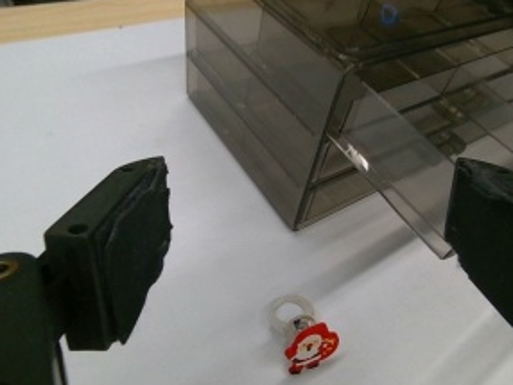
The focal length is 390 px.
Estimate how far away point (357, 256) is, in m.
0.20
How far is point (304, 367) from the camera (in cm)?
16.0
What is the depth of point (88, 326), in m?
0.07
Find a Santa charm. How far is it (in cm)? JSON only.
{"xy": [313, 344], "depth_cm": 15.3}
